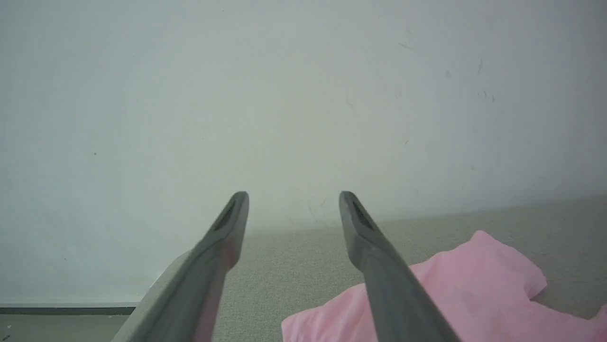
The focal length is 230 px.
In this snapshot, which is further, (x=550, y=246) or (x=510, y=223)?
(x=510, y=223)

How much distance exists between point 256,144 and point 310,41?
24.8cm

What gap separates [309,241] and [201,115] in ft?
1.192

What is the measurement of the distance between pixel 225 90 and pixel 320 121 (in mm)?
216

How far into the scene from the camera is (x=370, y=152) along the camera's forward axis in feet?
1.749

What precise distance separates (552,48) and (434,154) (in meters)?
0.305

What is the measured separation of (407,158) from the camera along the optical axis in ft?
1.750

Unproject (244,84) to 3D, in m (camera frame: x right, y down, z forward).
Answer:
(-0.123, -0.173, 0.493)

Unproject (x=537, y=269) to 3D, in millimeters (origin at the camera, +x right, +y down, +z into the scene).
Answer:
(278, 122, 256)

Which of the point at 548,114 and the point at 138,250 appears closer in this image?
the point at 548,114

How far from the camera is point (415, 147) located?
52.2cm

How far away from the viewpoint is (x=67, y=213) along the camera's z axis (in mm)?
650

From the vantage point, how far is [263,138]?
1.758ft

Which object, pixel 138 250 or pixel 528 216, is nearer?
pixel 528 216

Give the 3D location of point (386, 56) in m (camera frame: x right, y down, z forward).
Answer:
(0.167, -0.218, 0.454)

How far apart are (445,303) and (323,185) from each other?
35.7 centimetres

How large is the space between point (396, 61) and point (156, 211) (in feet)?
2.293

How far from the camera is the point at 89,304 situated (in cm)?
79.9

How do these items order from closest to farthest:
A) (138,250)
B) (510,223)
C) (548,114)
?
1. (510,223)
2. (548,114)
3. (138,250)

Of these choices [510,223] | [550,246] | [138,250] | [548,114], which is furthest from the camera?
[138,250]

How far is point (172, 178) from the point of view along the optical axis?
588mm

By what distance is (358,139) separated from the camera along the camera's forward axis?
20.59 inches

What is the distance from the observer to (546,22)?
41.0 centimetres
